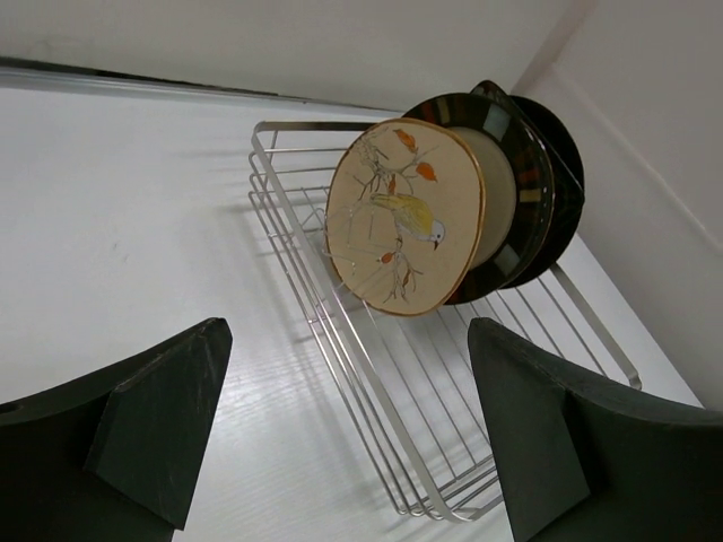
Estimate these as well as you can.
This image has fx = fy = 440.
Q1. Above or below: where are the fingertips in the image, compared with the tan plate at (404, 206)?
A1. below

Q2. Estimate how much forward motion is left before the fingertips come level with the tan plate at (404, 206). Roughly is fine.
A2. 0.26 m

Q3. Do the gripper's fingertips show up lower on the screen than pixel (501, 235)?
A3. yes

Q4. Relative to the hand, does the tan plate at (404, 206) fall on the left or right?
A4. right

